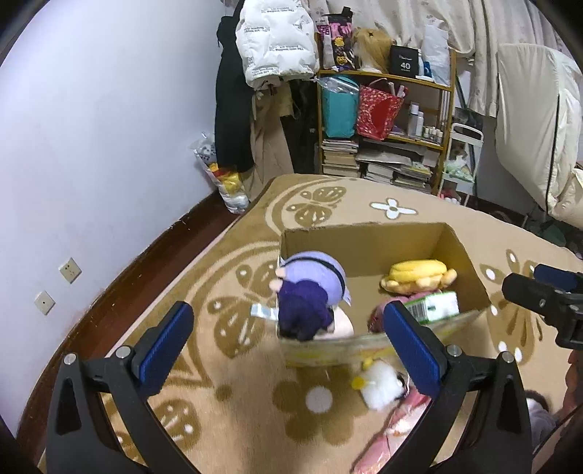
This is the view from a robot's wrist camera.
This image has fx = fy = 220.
### From the viewpoint of this shot, is the yellow plush at (x=415, y=280) under 10cm away? (Y/N)
N.

### Could you estimate how far the plastic bag at (x=226, y=182) is from the camera? Answer in a sentence.
The camera is separated from the plastic bag at (x=226, y=182) by 115.5cm.

### What's the range from the camera to the shelf at (x=415, y=142)? Tell me briefly.
The camera depth at the shelf at (x=415, y=142) is 92.8cm.

### Let me check the distance from the green tissue pack at (x=433, y=310) to the plastic bag at (x=226, y=182). Answer in a sentence.
The Euclidean distance from the green tissue pack at (x=433, y=310) to the plastic bag at (x=226, y=182) measures 115.0cm.

### distance camera the open cardboard box at (x=364, y=240)
Answer in a sentence.
The camera is separated from the open cardboard box at (x=364, y=240) by 29.0cm.

### Say the depth of the green tissue pack at (x=433, y=310). Answer in a sentence.
The green tissue pack at (x=433, y=310) is at a depth of 17.1cm.

### The white fluffy keychain toy at (x=379, y=382) is less than 36cm from camera, true? (Y/N)
Y.

